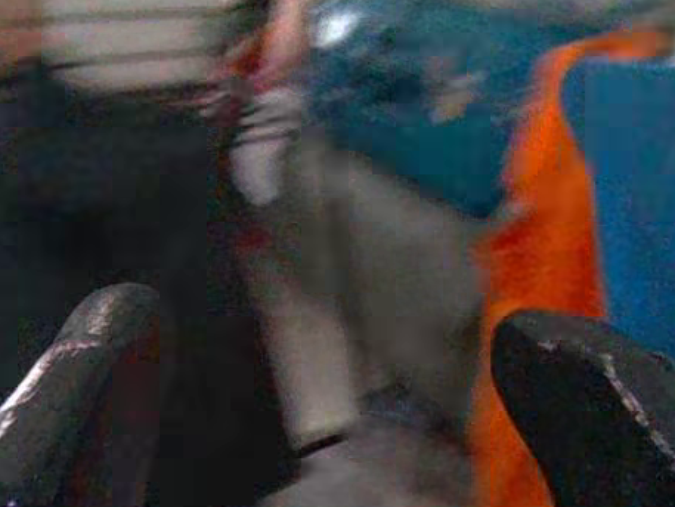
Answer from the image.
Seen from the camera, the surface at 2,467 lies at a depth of 5.7 cm.
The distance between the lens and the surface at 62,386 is 6.6 cm.
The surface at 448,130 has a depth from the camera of 87.9 cm.
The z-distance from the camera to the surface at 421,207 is 92.1 cm.
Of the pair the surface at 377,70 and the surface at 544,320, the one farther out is the surface at 377,70.
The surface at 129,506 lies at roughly 7.5 cm from the camera.
